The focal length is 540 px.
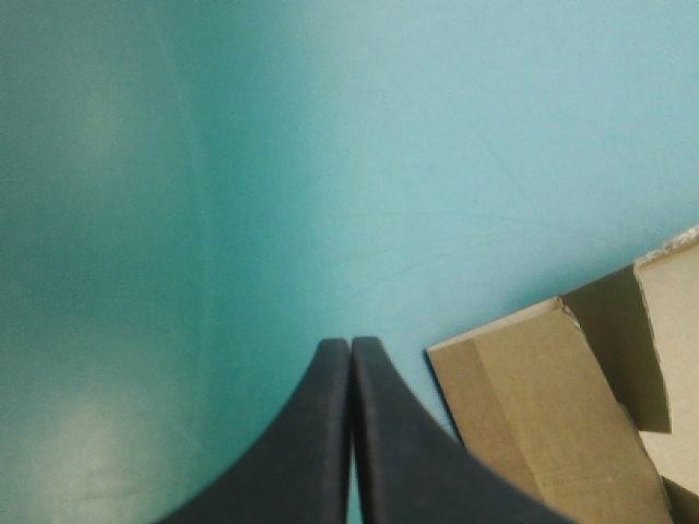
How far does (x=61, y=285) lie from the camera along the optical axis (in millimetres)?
366

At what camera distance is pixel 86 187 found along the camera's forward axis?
1.258 feet

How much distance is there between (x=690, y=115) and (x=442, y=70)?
18.9 cm

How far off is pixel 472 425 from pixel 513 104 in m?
0.234

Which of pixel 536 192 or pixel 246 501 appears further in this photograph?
pixel 536 192

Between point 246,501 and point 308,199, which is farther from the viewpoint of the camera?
point 308,199

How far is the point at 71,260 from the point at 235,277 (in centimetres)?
11.1

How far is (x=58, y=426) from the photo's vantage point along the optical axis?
34.5cm

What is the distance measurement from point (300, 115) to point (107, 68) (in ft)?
0.486

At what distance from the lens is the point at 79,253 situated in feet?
1.220

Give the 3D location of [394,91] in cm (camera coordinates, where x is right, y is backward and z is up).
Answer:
(3.7, -40.9, 10.9)

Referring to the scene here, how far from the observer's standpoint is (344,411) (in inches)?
3.59

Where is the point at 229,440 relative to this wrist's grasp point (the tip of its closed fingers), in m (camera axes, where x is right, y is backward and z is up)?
(-0.075, -0.226, -0.099)

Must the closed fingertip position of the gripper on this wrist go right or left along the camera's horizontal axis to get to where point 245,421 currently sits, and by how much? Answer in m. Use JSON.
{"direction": "left", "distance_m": 0.066}

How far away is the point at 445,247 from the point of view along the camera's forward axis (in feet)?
1.249

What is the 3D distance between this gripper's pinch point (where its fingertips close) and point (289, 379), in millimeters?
247

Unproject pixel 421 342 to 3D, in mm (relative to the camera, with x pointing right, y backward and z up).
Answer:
(51, -364, -72)

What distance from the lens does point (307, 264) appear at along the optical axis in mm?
375

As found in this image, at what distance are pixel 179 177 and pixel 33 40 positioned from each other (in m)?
0.158

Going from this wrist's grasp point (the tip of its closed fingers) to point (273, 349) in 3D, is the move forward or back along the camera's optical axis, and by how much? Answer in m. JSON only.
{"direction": "forward", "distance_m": 0.240}

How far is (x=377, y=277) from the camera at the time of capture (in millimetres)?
374

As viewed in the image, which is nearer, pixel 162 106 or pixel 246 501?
pixel 246 501

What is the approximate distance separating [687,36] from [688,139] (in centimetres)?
8.8

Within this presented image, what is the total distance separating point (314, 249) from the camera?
14.88 inches

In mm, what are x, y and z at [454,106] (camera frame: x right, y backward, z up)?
(83, -408, 97)
